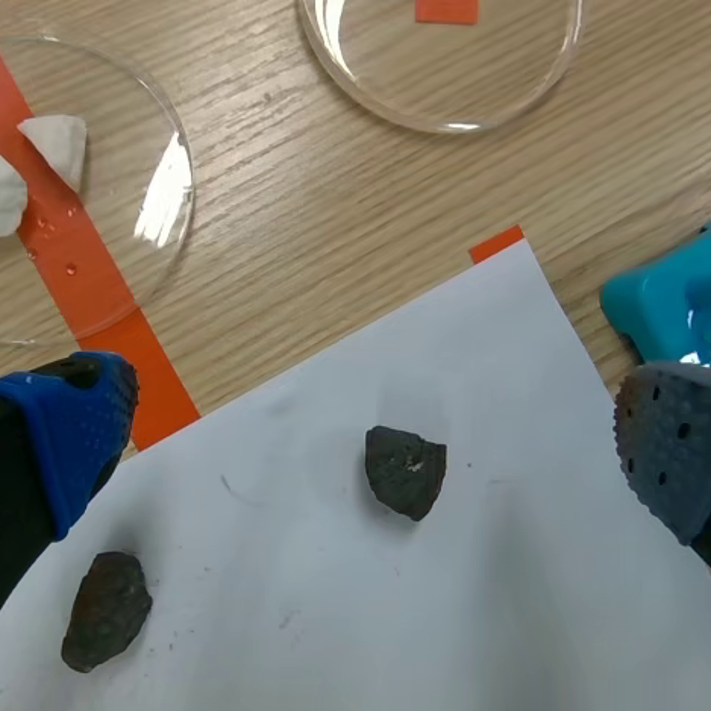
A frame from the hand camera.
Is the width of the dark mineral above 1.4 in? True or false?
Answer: false
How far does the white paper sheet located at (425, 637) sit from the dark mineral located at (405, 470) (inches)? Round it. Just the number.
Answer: 2
